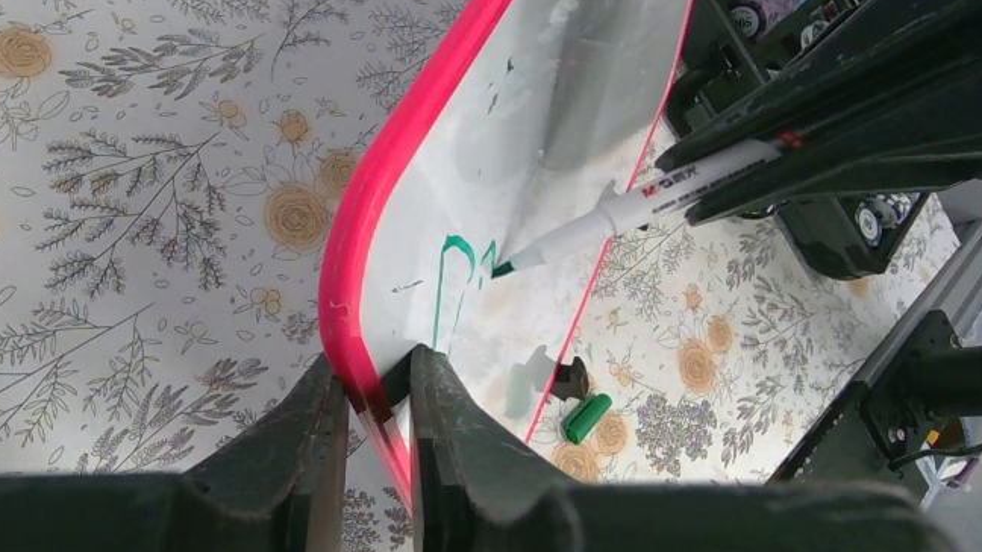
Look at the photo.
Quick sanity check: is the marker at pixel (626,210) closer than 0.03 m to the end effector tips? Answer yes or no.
no
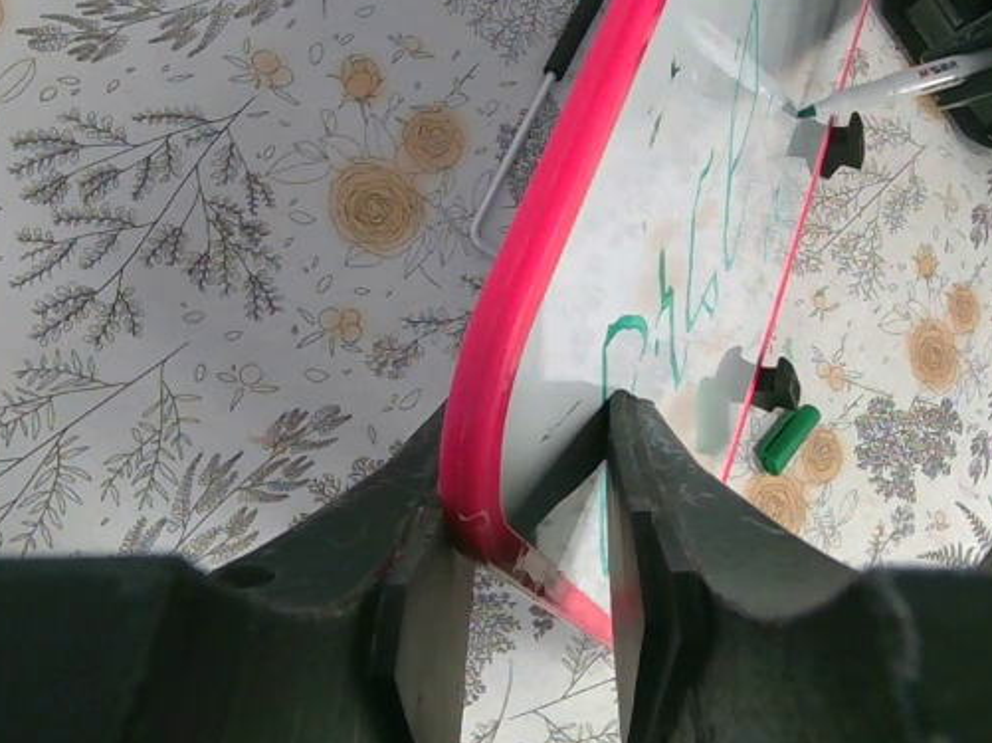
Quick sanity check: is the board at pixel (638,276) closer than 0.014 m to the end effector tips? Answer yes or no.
no
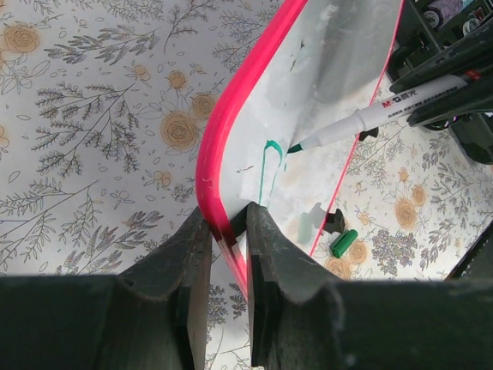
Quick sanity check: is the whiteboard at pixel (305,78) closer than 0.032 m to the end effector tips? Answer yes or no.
no
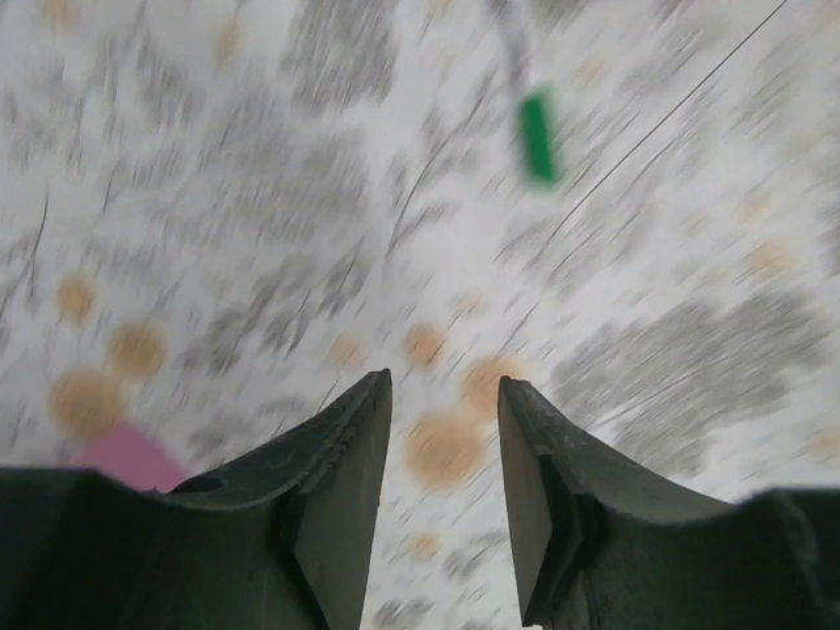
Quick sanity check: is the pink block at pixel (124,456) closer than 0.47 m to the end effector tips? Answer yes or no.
yes
